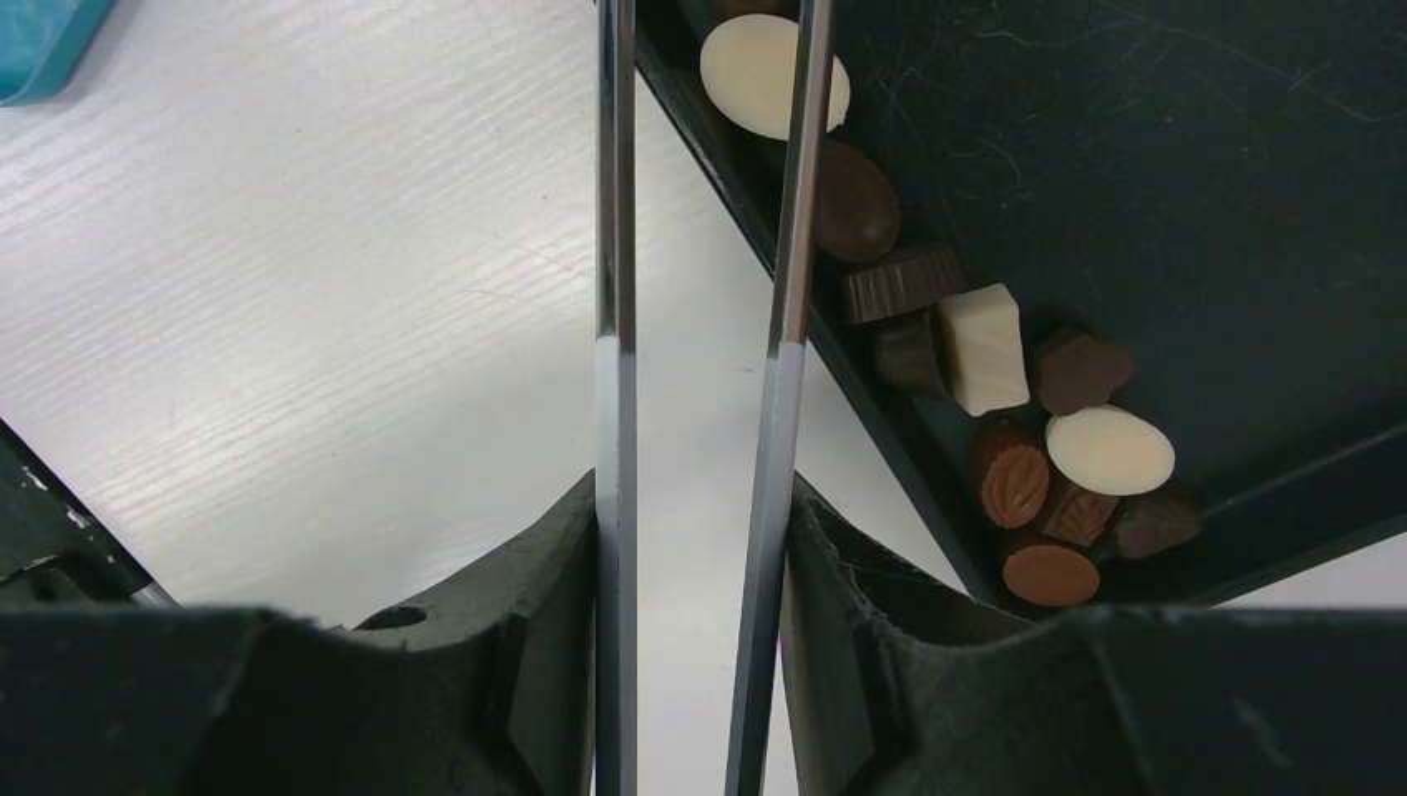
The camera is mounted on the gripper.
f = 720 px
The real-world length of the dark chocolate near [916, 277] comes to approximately 0.034 m.
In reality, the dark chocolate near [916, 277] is 0.016 m wide.
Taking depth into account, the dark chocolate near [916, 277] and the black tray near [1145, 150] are 0.075 m apart.
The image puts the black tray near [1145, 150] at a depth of 0.198 m.
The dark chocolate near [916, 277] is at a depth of 0.195 m.
